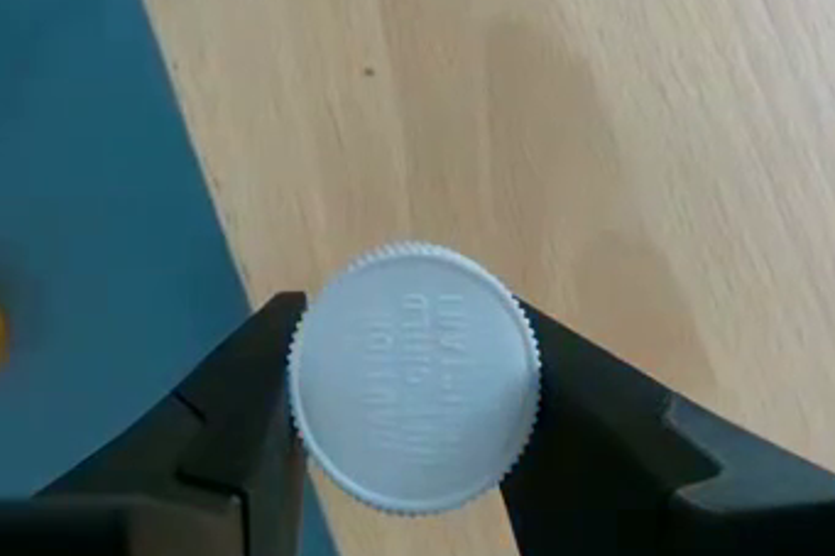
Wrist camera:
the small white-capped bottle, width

1.0 in

